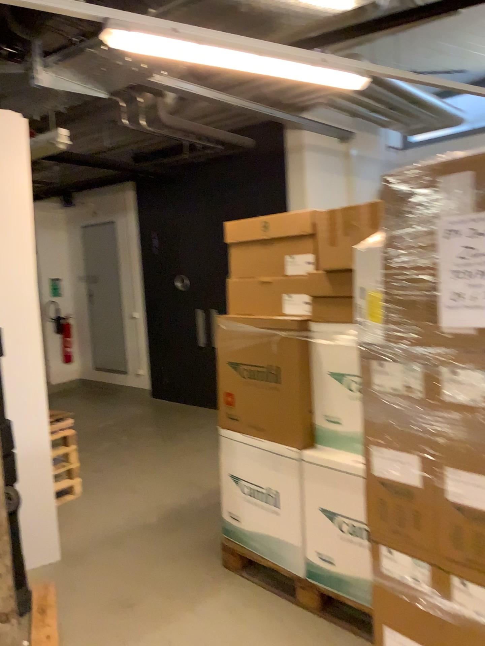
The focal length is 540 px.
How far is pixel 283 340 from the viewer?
2.57 meters

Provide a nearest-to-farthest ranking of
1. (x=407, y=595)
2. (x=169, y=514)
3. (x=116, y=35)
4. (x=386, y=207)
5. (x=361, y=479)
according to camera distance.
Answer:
(x=386, y=207)
(x=407, y=595)
(x=361, y=479)
(x=116, y=35)
(x=169, y=514)

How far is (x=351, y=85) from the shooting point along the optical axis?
121 inches

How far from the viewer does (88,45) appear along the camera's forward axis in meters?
2.87

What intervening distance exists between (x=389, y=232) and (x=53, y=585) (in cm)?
253

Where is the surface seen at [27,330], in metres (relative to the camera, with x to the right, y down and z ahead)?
(-1.18, 0.08, 2.96)

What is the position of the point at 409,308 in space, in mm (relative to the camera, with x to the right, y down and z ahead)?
(491, -24, 1571)

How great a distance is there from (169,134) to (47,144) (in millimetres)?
1175

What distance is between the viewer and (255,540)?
2.78 meters

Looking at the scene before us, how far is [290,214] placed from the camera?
2.63m

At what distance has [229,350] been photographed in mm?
2832

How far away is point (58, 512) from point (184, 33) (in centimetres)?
312

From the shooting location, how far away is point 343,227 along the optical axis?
88.4 inches

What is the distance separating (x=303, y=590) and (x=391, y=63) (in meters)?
3.00

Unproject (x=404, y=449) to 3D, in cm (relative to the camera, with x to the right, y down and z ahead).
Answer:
(50, 41, 164)

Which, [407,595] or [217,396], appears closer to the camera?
[407,595]

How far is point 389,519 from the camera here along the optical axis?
173 cm

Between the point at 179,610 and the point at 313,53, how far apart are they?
9.79 ft

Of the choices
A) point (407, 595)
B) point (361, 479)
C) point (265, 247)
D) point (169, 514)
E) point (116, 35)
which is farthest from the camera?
point (169, 514)

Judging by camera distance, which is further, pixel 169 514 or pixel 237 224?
pixel 169 514

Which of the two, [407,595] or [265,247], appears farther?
[265,247]

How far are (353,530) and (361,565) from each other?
16 cm

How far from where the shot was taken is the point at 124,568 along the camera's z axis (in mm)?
2975
